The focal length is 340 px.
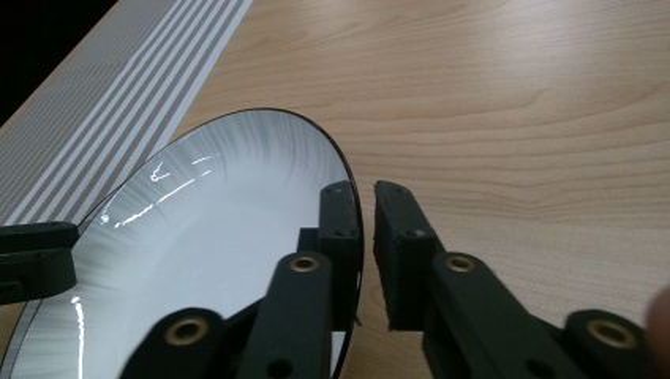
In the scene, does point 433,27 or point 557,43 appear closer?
point 557,43

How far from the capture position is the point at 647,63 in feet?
0.594

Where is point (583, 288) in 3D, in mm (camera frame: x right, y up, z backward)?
(101, -40, -138)

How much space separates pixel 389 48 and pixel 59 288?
0.254 metres

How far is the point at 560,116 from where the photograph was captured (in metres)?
0.182

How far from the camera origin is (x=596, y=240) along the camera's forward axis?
0.477 feet

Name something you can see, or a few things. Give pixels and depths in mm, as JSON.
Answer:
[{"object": "top plate", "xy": [222, 237], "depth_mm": 186}, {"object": "grey striped woven placemat", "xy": [119, 101], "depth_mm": 366}]

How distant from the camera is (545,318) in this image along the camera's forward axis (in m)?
0.137

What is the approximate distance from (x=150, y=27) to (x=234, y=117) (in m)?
0.372

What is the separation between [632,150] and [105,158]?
15.03 inches

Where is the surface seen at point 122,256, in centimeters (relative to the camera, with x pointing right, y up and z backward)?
(-12.0, -3.8, -19.3)

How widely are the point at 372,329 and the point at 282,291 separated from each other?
109 millimetres

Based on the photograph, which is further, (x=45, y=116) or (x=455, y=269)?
(x=45, y=116)

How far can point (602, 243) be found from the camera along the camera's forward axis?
144 millimetres

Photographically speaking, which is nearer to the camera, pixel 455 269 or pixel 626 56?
pixel 455 269

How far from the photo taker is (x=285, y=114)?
170 mm

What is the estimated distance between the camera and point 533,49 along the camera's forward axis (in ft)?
0.697

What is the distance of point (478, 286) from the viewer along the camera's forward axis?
2.51 inches
